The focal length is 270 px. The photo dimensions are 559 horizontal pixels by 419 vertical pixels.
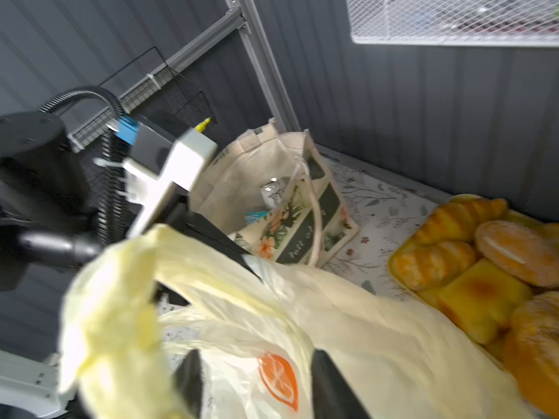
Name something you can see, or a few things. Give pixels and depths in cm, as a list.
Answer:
- cream canvas tote [262,171]: 60.0 cm

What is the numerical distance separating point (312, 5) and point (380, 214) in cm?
42.0

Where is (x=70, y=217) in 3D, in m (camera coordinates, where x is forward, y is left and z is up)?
(0.200, 0.164, -0.006)

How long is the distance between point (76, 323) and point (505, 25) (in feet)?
1.145

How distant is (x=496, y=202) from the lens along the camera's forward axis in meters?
0.495

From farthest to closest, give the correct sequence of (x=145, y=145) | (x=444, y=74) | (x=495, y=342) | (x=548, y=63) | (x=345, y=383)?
(x=444, y=74), (x=495, y=342), (x=548, y=63), (x=145, y=145), (x=345, y=383)

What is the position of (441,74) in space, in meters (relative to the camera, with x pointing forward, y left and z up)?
(0.452, -0.252, 0.199)

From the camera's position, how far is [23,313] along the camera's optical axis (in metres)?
0.642

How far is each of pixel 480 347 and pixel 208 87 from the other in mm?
737

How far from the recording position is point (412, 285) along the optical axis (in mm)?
472

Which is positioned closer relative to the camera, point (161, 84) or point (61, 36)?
point (61, 36)

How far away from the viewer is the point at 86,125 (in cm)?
56.0

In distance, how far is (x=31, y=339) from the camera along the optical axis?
0.679m

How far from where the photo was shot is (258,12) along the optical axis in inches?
26.49

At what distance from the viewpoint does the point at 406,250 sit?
0.516 metres

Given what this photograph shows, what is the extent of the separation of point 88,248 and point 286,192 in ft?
0.872

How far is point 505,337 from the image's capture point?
381mm

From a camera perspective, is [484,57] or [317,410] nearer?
[317,410]
